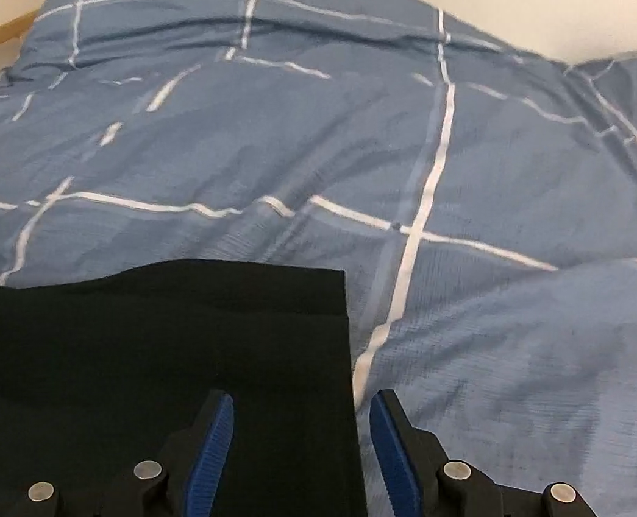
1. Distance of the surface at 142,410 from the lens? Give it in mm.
The surface at 142,410 has a depth from the camera of 154 millimetres.
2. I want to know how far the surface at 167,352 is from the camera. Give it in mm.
The surface at 167,352 sits 172 millimetres from the camera.
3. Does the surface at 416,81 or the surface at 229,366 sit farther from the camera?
Between the surface at 416,81 and the surface at 229,366, the one lying at greater depth is the surface at 416,81.
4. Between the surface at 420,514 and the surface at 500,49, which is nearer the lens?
Between the surface at 500,49 and the surface at 420,514, the one that comes first in depth is the surface at 420,514.
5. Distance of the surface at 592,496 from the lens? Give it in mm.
The camera sees the surface at 592,496 at a depth of 124 millimetres.
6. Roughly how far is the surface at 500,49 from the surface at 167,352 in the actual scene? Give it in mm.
The surface at 500,49 and the surface at 167,352 sit about 754 millimetres from each other.
